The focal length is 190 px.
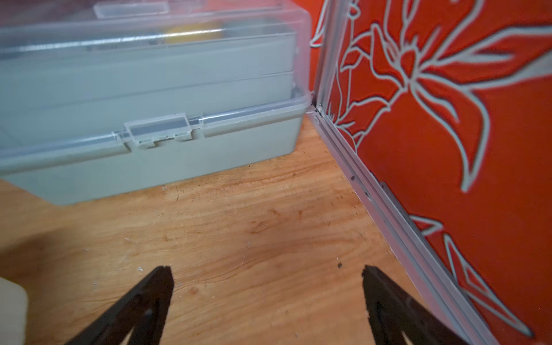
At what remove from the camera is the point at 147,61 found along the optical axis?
0.24 metres

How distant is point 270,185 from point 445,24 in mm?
296

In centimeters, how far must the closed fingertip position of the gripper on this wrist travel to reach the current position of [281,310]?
16.3

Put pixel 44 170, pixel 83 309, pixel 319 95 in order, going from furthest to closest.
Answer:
1. pixel 319 95
2. pixel 44 170
3. pixel 83 309

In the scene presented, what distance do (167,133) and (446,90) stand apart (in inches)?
13.90

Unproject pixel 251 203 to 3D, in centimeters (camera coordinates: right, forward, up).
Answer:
(-3.1, 31.4, -5.2)

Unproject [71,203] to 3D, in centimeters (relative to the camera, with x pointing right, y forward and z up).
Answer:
(-32.0, 31.0, -5.2)

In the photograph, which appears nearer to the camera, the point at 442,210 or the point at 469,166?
the point at 469,166

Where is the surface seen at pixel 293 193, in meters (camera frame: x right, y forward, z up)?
(0.037, 0.327, -0.038)

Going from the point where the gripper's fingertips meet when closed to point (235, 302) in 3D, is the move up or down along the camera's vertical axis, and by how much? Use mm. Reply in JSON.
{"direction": "down", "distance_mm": 96}

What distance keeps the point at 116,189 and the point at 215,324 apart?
244 mm

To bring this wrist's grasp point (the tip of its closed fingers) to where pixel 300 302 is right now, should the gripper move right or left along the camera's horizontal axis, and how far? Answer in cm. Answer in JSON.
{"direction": "right", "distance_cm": 3.4}

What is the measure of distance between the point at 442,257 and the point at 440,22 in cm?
29.8

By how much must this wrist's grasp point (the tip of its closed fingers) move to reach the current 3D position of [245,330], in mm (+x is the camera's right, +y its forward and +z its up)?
(-28, 116, -113)

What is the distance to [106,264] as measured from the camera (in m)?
0.25

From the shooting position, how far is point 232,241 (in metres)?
0.28

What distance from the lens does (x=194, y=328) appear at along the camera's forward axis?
0.698ft

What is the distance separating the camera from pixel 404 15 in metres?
0.27

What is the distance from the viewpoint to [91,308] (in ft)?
0.73

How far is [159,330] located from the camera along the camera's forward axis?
83 mm

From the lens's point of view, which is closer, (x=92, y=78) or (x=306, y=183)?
(x=92, y=78)

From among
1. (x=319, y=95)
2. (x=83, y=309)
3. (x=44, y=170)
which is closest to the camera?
(x=83, y=309)

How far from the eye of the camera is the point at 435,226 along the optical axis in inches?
11.41

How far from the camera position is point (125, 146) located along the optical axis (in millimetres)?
245

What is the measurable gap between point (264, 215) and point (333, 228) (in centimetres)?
10.4

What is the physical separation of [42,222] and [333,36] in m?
0.60

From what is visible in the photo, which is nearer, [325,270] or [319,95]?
[325,270]
